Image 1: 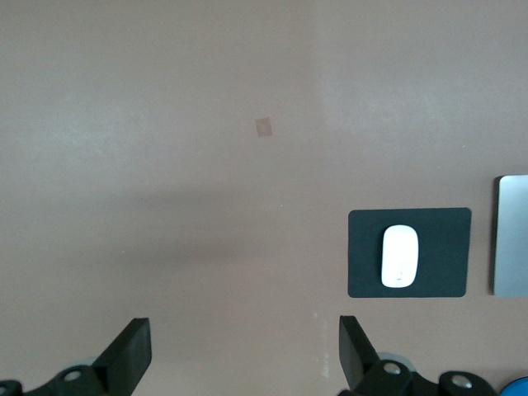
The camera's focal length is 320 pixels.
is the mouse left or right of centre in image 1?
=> Right.
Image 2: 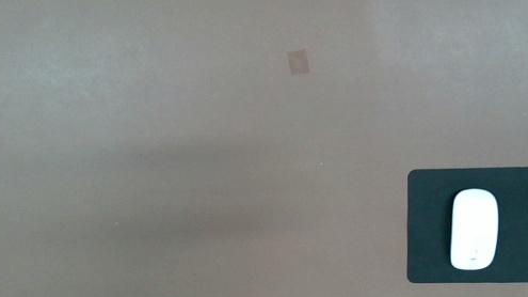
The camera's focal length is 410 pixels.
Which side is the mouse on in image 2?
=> Right.
